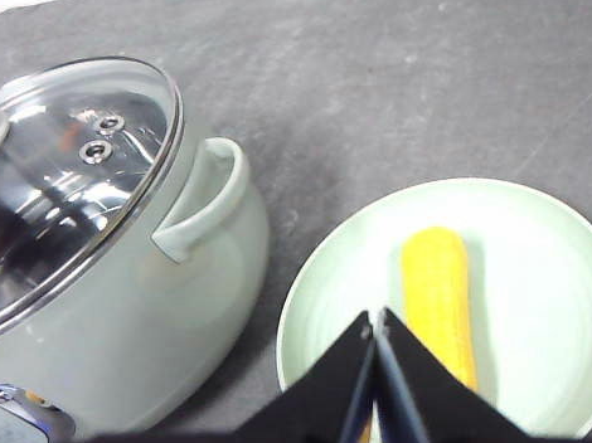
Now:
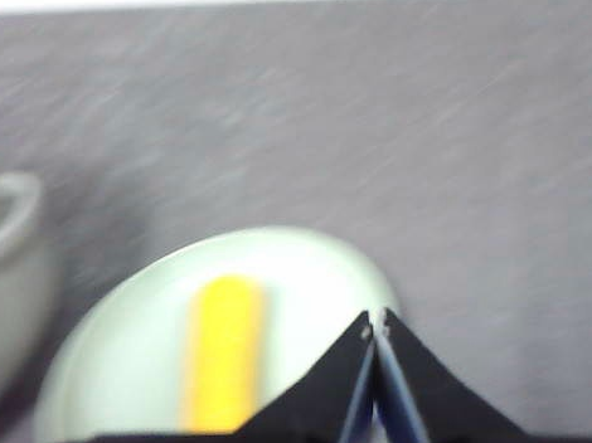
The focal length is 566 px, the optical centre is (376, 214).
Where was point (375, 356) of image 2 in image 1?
on the gripper
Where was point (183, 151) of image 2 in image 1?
[365, 97]
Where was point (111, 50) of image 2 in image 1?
out of view
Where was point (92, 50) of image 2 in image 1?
[269, 1]
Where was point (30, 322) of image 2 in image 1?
[250, 275]
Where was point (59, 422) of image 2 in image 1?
[282, 367]
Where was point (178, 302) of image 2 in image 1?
[378, 254]
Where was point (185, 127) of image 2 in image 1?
[365, 72]
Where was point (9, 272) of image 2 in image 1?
[231, 229]
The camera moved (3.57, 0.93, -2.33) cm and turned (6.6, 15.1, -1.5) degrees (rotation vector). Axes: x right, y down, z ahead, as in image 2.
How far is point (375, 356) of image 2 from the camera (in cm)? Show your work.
In image 1: it moves with the camera, so can't triangulate
Estimated depth ≈ 11.2 cm
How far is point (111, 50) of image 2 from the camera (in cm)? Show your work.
In image 1: out of view, so can't triangulate
Estimated depth ≈ 68.7 cm
